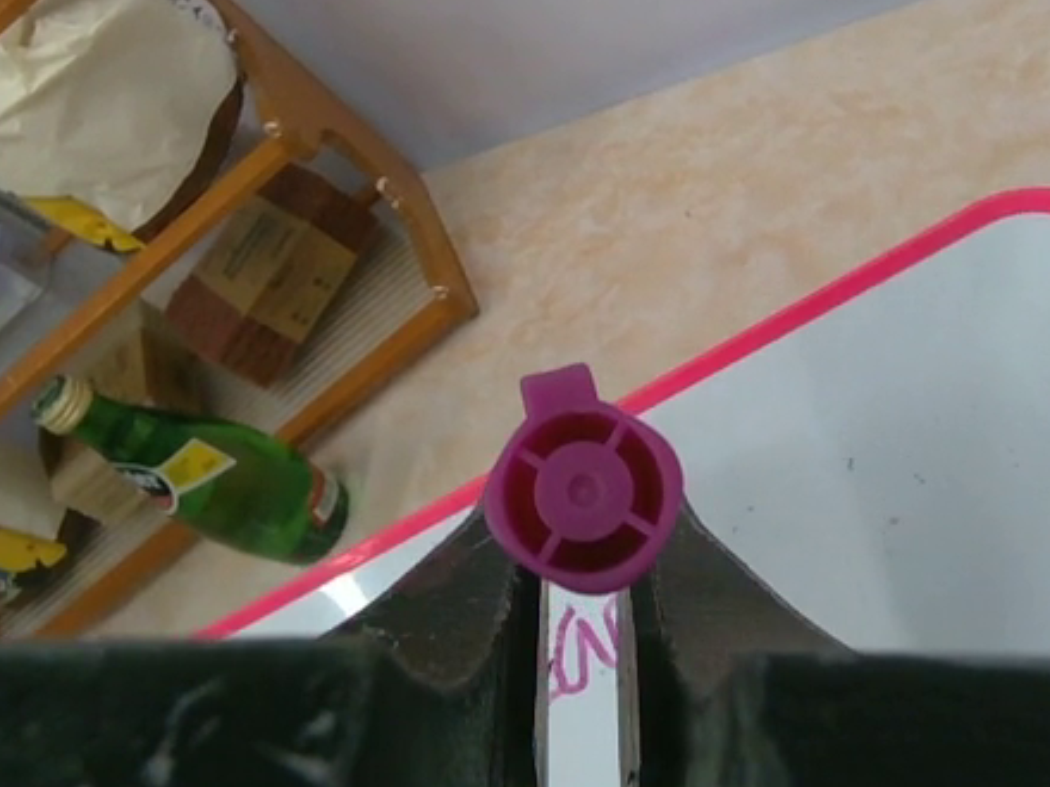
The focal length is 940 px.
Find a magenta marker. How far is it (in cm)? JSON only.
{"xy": [583, 485], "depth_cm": 8.5}
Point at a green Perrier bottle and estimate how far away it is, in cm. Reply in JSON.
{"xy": [223, 478], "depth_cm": 51.5}
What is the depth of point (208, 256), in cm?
68.5
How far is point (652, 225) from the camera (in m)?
0.573
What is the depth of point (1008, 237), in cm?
21.2
